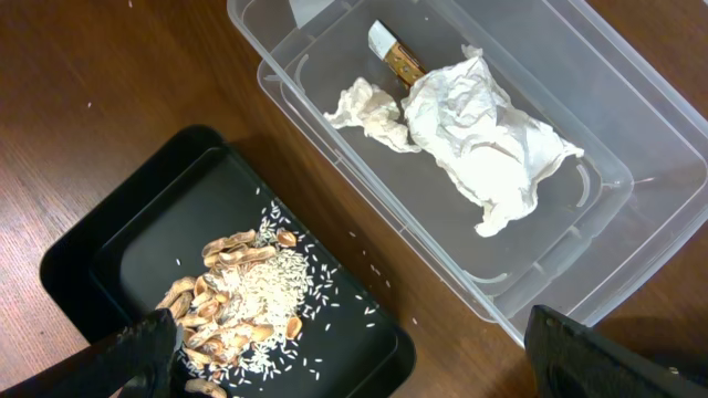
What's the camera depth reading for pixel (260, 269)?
It's about 12.6 in away.
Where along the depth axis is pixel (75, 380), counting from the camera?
It's 2.4 in away.
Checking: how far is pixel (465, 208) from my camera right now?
Close to 12.8 in.
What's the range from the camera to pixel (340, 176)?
Close to 13.2 in.
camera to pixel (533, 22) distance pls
It's roughly 11.2 in from the lens.
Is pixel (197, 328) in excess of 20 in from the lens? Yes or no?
no
